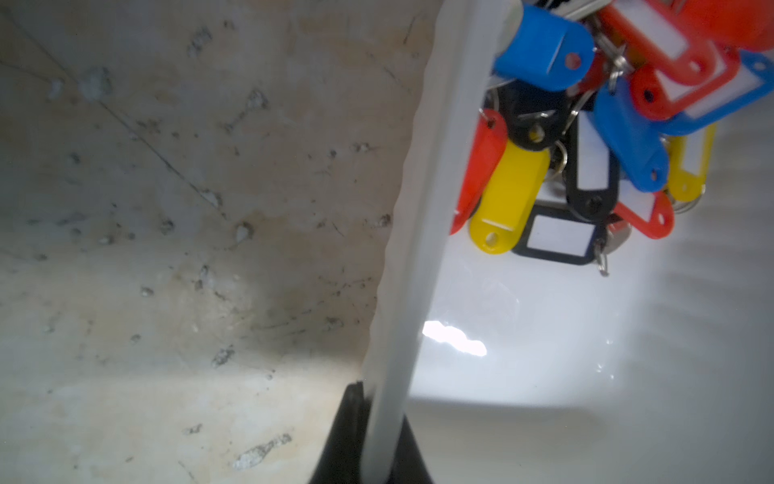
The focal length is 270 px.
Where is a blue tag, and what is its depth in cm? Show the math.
Pixel: (546, 57)
Endpoints: (513, 39), (588, 69)
Span in pixels = √((588 - 513)² + (69 - 39)²) = 81 px
True span ≈ 2.7 cm
Distance from the camera = focal length · true span / span in pixels = 270 · 2.7 / 81 = 9.0 cm
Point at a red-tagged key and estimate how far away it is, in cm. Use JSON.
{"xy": [490, 138], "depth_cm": 9.6}
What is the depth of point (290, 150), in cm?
10.2
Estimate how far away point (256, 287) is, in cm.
11.1
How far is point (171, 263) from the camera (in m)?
0.10
